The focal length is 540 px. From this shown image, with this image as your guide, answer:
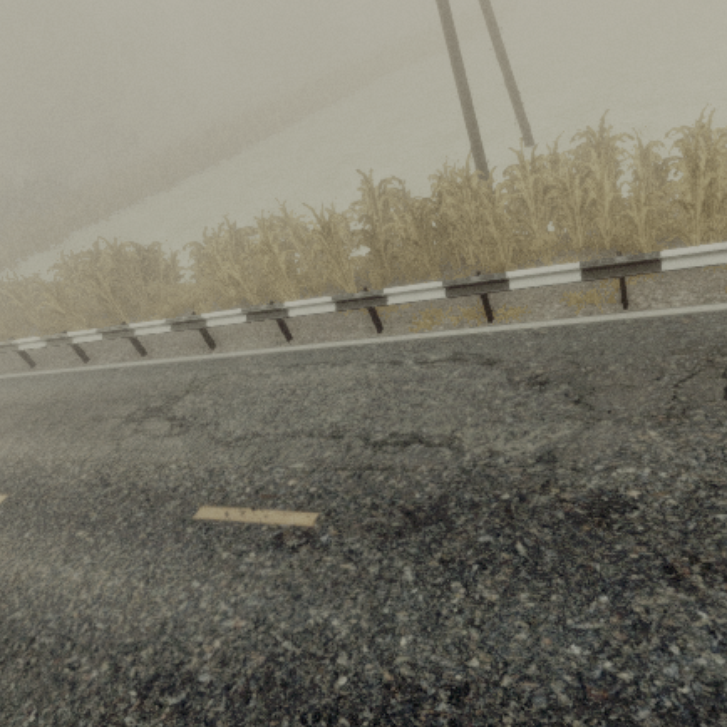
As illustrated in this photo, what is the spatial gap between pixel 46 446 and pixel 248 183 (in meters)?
21.8

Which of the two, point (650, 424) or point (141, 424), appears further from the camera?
point (141, 424)

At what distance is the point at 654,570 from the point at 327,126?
34.5 metres

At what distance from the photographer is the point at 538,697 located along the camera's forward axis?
12.6 ft

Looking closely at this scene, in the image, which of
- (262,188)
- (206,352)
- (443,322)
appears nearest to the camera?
(443,322)

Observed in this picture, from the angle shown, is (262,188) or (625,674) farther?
(262,188)

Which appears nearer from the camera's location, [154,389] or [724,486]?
[724,486]

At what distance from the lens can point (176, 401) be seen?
9.67 metres

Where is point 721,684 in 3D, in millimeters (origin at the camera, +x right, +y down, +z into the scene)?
(2412, 2156, 3444)

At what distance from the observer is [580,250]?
30.1 feet

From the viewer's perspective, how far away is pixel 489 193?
8873 mm

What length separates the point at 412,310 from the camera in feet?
31.8

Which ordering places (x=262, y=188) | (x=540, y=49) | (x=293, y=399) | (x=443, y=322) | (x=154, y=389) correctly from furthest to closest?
(x=540, y=49) > (x=262, y=188) > (x=154, y=389) > (x=443, y=322) > (x=293, y=399)

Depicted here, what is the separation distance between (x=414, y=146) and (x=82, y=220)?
19360mm

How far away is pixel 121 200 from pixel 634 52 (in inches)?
1086

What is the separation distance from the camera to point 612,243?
8853 mm

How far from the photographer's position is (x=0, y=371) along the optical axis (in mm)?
15108

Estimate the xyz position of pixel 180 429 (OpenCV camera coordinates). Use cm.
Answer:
(-284, 103, 878)

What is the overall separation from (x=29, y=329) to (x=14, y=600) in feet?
42.2

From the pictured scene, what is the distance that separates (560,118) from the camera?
1839 cm

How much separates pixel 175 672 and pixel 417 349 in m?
5.03
